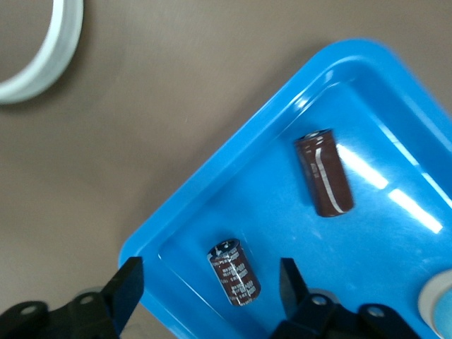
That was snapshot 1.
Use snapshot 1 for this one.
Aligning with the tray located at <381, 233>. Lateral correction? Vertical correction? 13.9 cm right; 0.6 cm up.
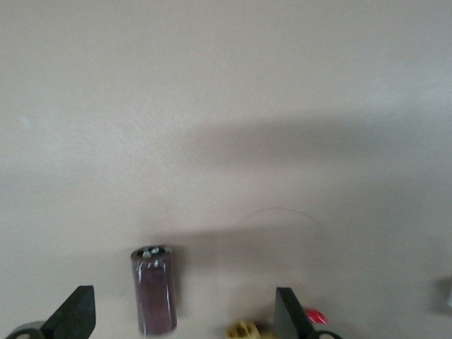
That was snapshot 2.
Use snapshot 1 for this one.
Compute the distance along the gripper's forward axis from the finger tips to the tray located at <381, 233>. ~6.4 cm.
